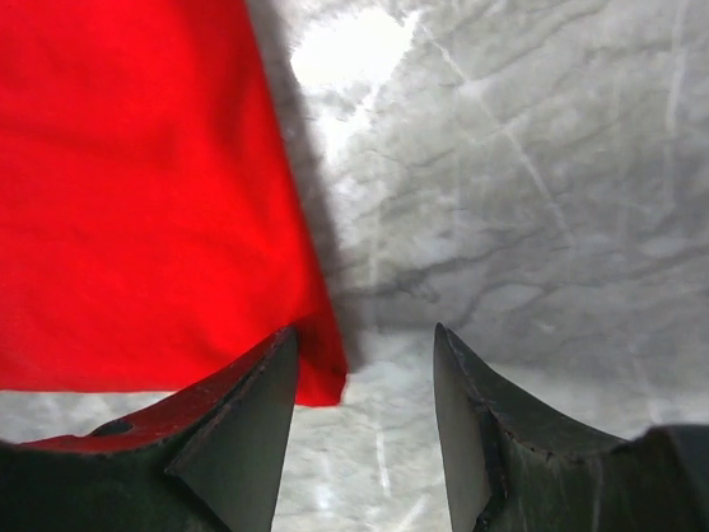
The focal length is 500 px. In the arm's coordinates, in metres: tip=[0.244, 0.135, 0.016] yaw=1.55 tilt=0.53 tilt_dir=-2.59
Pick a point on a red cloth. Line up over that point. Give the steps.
Red cloth: pixel (138, 246)
Where the gripper would land: (372, 328)
Offset right in the image ≈ -0.076 m
Offset up in the image ≈ 0.021 m
Image right, in the arm's axes = (cos(yaw), sin(yaw)) = (cos(1.55), sin(1.55)) = (0.021, 1.000)
Image up, in the arm's axes = (-sin(yaw), cos(yaw)) = (-1.000, 0.021)
Move = offset right × image right + offset up × image up = -0.076 × (0.021, 1.000) + 0.021 × (-1.000, 0.021) = (-0.023, -0.076) m
Goal = tip + move = (0.244, 0.135) + (-0.023, -0.076) = (0.221, 0.059) m
Distance to move = √((-0.023)² + (-0.076)²) = 0.079 m
Lined up already (within 0.02 m)? 0.079 ≥ 0.02, so no
